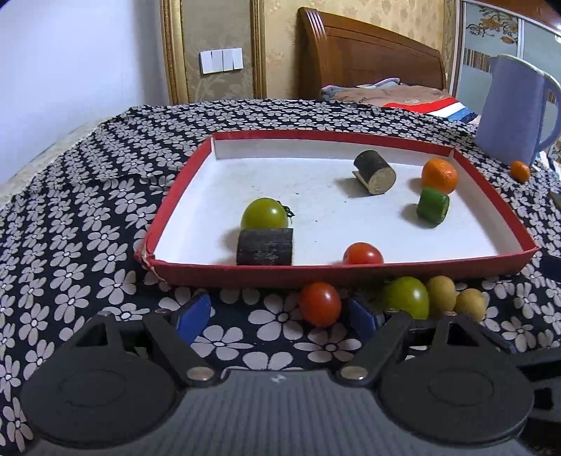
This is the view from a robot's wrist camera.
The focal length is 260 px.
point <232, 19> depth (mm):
739
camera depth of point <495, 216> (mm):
208
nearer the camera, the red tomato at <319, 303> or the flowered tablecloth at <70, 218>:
red tomato
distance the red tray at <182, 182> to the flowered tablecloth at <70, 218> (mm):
164
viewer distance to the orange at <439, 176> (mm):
236
